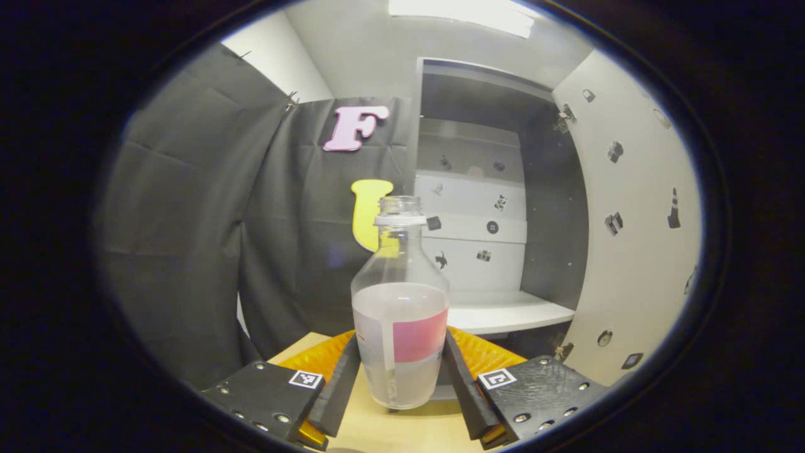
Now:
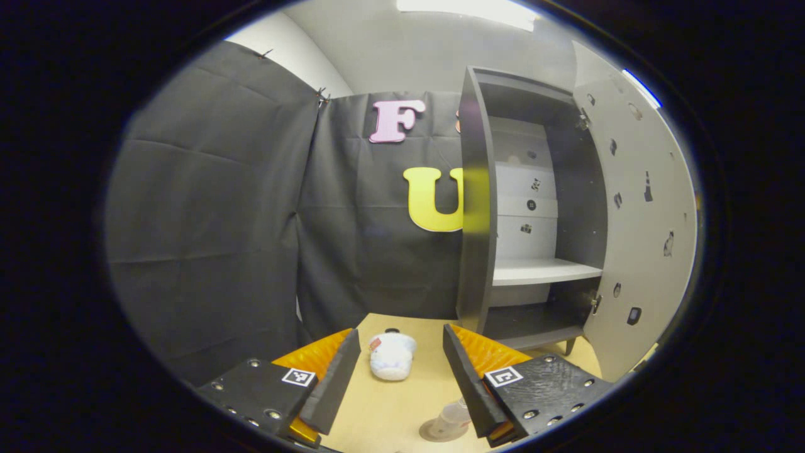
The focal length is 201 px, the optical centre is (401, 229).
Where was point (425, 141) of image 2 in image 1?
[382, 150]
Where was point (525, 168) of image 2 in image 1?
[489, 182]
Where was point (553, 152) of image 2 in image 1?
[526, 163]
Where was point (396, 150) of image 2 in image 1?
[349, 160]
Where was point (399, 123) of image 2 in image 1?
[357, 130]
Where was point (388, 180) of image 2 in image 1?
[335, 193]
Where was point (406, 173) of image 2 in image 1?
[355, 186]
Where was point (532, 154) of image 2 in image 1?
[500, 166]
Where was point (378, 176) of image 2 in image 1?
[326, 187]
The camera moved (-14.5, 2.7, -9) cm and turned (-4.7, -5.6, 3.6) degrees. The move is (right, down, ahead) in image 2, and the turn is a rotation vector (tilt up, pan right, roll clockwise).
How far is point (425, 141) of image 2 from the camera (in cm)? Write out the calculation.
Same point in image 1: (382, 150)
Lens distortion: too large to triangulate
Depth by eye: about 85.7 cm
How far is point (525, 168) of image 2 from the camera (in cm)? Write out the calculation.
Same point in image 1: (489, 182)
Lens distortion: too large to triangulate
Depth by eye: about 60.3 cm
